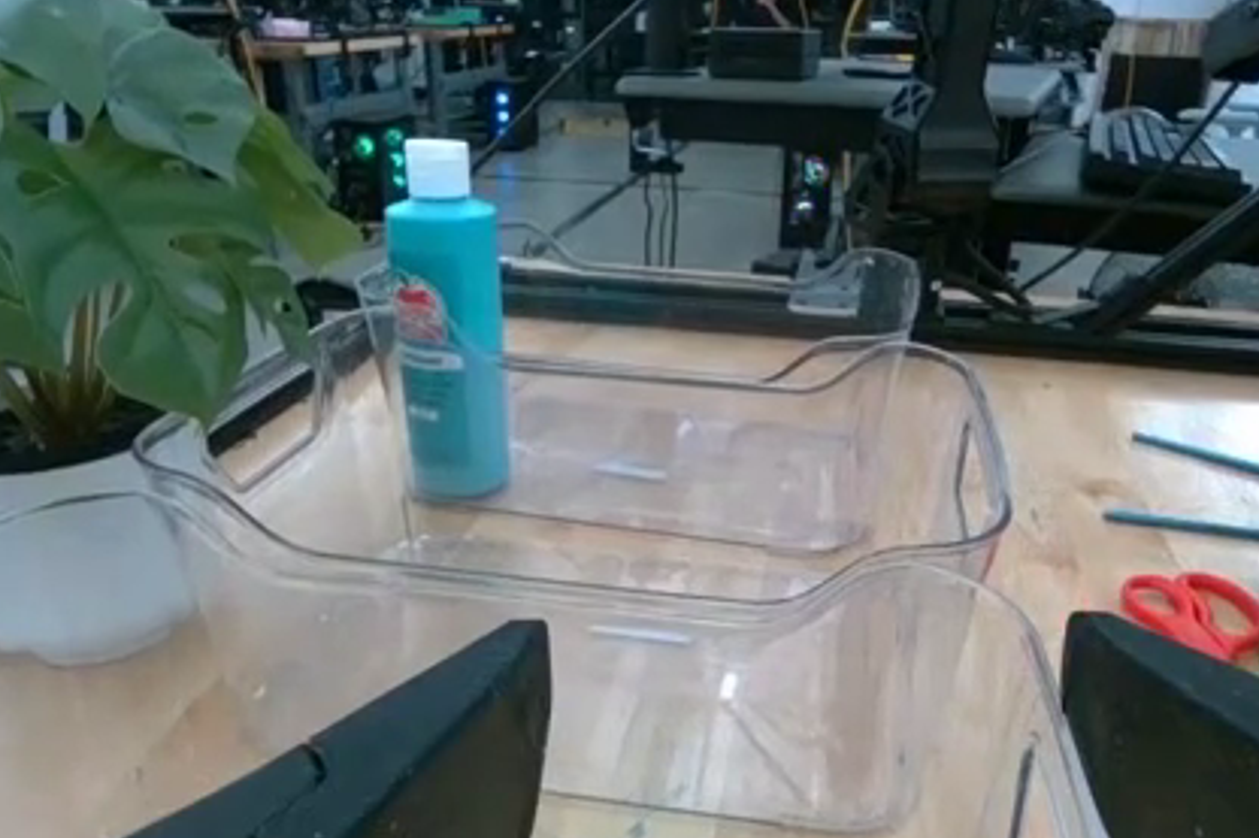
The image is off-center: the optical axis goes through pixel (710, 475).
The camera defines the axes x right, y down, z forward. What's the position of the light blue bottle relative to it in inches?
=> (-4.5, -4.0, 16.6)
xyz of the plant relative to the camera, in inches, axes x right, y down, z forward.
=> (-6.6, -2.3, 10.0)
